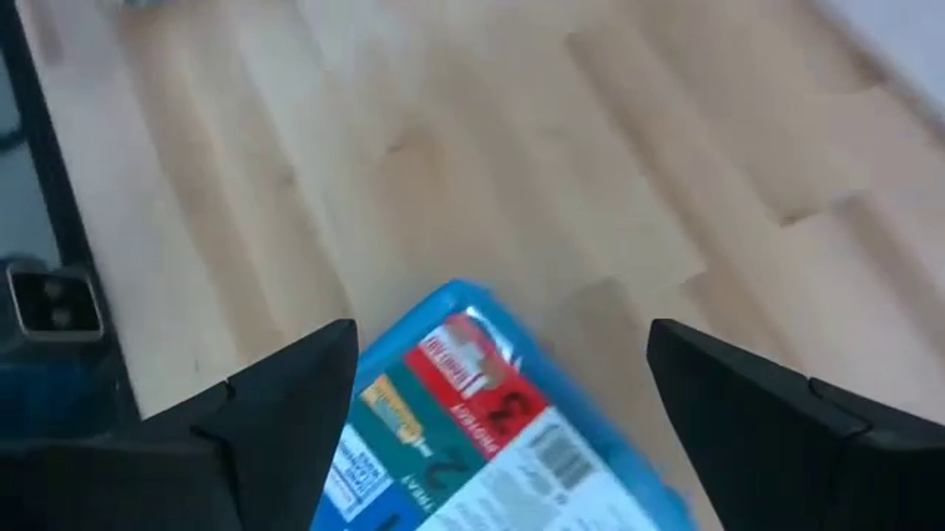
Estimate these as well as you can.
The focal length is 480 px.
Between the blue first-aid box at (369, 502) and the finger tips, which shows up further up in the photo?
the finger tips
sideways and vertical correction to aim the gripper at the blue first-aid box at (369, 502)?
left: 54 millimetres, then down: 111 millimetres
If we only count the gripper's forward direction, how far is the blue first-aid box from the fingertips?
~61 millimetres
